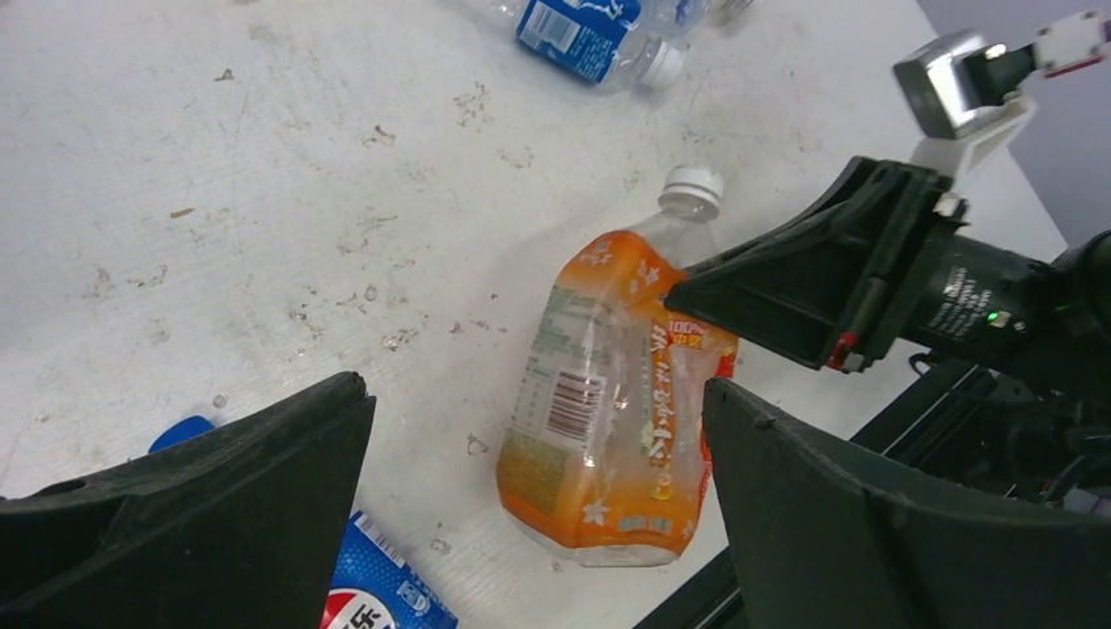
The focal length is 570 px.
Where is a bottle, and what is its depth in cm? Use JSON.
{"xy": [603, 457], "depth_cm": 24.7}
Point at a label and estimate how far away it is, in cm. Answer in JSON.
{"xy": [573, 29], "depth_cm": 37.9}
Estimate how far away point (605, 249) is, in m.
0.276
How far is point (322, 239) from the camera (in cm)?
33.9
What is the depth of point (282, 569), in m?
0.102
